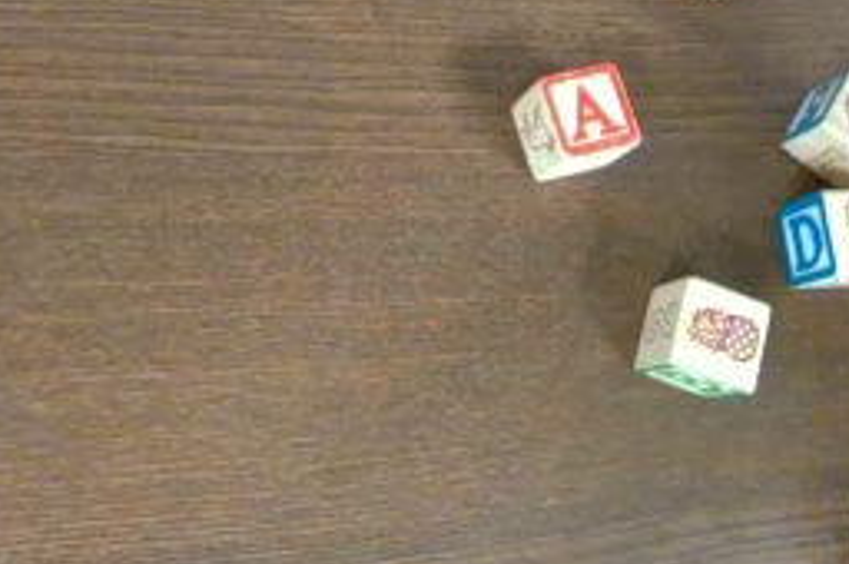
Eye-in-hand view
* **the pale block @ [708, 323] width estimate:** 38 millimeters
